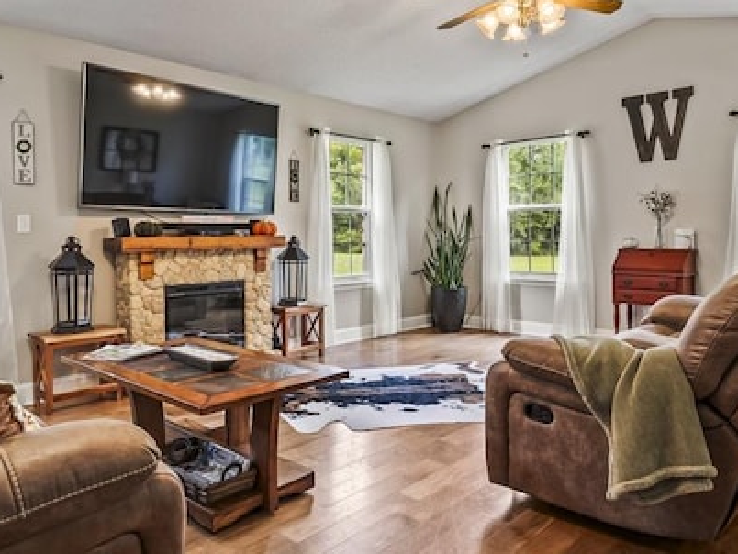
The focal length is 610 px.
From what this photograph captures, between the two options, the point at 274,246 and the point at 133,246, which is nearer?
the point at 133,246

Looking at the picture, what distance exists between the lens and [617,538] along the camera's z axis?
227cm

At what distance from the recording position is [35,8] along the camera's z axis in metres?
3.57

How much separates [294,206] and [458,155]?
2.32 metres

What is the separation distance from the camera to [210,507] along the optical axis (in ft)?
7.58

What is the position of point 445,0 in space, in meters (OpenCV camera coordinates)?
(0.57, -2.08, 4.44)

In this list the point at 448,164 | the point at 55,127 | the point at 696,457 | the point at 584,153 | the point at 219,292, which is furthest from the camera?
the point at 448,164

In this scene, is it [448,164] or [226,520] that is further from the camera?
[448,164]

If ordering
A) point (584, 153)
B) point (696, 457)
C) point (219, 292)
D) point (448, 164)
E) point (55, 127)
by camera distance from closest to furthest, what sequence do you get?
point (696, 457), point (55, 127), point (219, 292), point (584, 153), point (448, 164)

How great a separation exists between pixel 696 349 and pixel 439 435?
161 cm

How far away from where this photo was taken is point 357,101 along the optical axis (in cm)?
594

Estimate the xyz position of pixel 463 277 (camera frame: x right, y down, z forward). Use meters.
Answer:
(1.06, -0.01, 6.96)

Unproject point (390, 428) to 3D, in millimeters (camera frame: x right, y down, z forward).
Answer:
(112, 833, 3460)

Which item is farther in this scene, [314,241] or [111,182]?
[314,241]

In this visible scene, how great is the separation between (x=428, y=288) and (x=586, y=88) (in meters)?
2.70

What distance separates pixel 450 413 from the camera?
3733 millimetres

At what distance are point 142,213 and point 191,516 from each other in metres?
2.72

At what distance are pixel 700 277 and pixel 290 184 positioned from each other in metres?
3.69

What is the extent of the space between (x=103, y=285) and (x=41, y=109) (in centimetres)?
127

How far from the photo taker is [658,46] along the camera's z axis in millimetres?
5448

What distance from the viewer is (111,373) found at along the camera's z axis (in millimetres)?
2486

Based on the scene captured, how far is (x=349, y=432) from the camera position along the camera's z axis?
11.2 ft

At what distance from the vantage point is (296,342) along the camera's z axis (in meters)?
5.56
